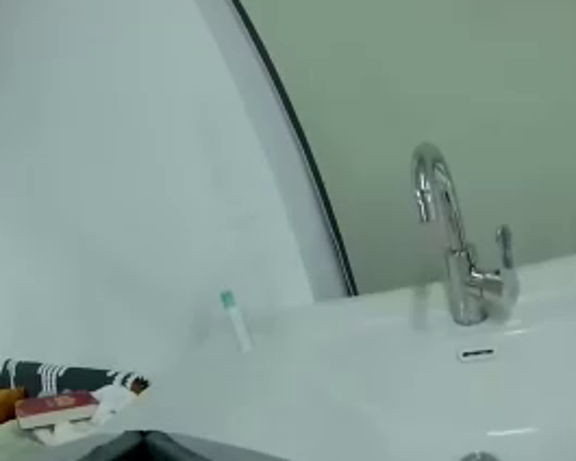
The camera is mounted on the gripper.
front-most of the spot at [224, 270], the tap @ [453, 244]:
the tap @ [453, 244]
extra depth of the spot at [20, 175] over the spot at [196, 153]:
272mm
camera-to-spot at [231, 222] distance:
676mm
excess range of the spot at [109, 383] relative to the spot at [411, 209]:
190mm
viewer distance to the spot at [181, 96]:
644mm
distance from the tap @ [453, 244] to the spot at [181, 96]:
552mm
